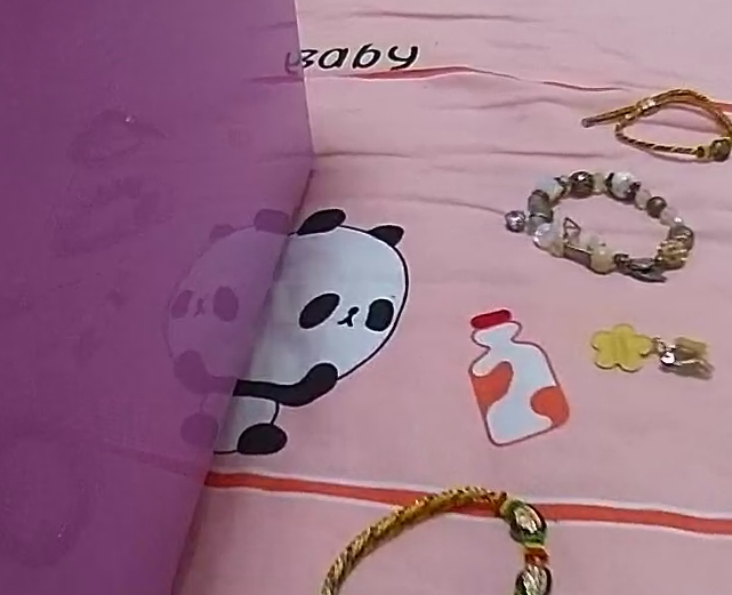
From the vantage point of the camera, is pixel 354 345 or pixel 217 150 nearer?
pixel 217 150

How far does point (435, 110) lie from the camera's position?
0.35 meters

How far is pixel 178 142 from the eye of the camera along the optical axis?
0.19m

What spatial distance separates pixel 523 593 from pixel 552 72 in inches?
11.29

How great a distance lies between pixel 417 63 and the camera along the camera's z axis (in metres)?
0.39

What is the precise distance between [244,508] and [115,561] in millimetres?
57

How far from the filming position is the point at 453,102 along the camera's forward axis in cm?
35.2

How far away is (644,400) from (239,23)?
18.0 centimetres

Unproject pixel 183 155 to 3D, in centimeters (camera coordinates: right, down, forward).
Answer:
(-5.2, -4.1, 19.1)

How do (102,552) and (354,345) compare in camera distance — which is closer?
(102,552)

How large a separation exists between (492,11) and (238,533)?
1.196ft

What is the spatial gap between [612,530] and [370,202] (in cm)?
17.6

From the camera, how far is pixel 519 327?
242 mm

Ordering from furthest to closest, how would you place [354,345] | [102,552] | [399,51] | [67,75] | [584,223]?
[399,51]
[584,223]
[354,345]
[102,552]
[67,75]

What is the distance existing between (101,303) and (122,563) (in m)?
0.07

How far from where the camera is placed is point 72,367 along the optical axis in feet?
0.48

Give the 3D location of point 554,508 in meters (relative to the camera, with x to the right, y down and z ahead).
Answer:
(0.054, 0.061, 0.191)

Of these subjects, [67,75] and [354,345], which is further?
[354,345]

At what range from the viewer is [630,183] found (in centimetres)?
28.4

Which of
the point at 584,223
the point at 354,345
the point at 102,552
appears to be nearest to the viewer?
the point at 102,552

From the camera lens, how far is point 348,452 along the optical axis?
0.719 ft

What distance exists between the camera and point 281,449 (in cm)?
22.6

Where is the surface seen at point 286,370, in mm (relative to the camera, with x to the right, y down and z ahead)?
(-29, 25, 249)
